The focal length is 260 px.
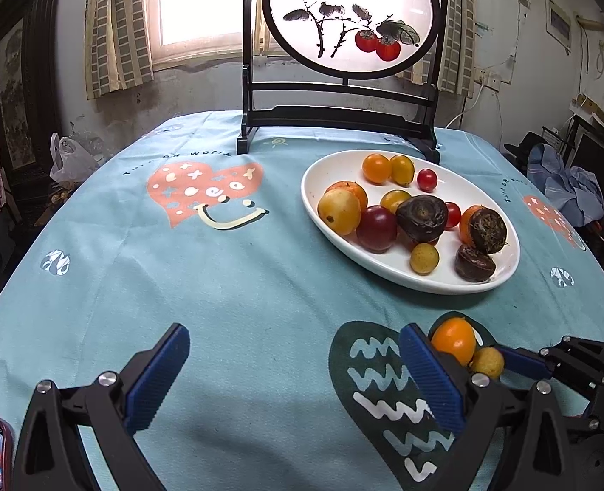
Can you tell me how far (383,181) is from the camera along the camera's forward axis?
0.319 meters

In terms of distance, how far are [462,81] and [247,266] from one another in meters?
1.047

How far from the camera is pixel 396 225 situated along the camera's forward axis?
21.5cm

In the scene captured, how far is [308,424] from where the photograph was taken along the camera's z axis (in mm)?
127

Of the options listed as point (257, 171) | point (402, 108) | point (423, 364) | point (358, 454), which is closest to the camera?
point (423, 364)

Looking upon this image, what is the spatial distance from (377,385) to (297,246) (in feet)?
0.447

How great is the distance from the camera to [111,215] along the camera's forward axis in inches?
9.71

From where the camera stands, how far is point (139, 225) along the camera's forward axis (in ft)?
0.789

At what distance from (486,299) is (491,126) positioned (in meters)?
1.236

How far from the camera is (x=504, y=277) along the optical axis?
170 mm

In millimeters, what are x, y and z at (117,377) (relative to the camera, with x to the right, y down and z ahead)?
(-59, 43, 60)

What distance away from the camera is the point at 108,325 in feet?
0.510

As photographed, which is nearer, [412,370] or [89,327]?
[412,370]

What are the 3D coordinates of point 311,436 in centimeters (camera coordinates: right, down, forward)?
(0.7, 11.0, 12.2)

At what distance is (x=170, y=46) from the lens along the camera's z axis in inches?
30.12

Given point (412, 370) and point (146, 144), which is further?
point (146, 144)

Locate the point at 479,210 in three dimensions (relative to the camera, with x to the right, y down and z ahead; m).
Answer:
(0.164, -0.033, 0.199)

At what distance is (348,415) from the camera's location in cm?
13.3

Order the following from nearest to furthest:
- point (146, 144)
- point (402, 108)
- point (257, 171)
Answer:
point (257, 171) < point (146, 144) < point (402, 108)

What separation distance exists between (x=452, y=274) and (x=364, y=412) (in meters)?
0.146

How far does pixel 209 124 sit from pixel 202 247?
1.327 feet

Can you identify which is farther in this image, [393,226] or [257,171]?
[257,171]

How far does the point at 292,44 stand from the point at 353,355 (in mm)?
465
